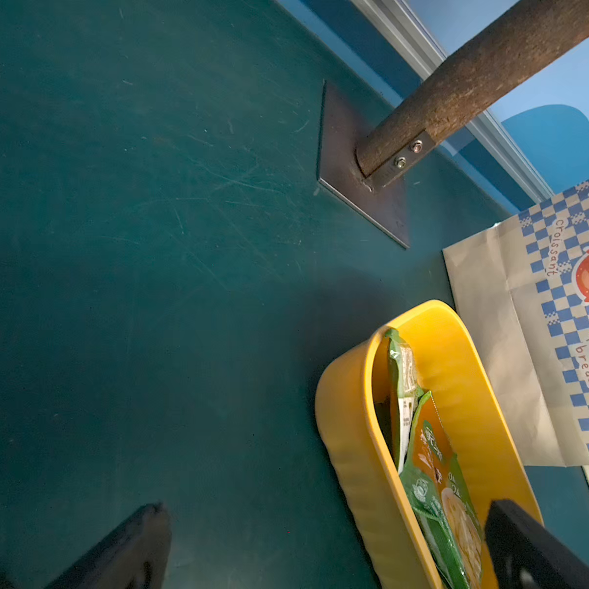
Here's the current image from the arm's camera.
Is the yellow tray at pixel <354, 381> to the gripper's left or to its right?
It's right for the yellow tray at pixel <354, 381>.
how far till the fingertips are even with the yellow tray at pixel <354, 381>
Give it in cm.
The yellow tray at pixel <354, 381>: 9.0 cm.
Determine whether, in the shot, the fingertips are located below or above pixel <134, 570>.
In the shot, the fingertips are above pixel <134, 570>.
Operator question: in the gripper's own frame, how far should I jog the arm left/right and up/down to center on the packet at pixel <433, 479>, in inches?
To center the packet at pixel <433, 479> on the tool axis, the gripper moves 2.7 in to the right and 4.0 in down.
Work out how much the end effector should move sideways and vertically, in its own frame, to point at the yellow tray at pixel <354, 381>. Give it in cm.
The gripper should go 1.4 cm to the right and 3.0 cm down.
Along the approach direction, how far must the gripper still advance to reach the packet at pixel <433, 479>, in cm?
Close to 8.6 cm.
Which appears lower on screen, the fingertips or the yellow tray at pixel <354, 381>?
In the image, the fingertips appear lower than the yellow tray at pixel <354, 381>.
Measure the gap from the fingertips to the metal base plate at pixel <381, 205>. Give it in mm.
Estimated at 307 mm.
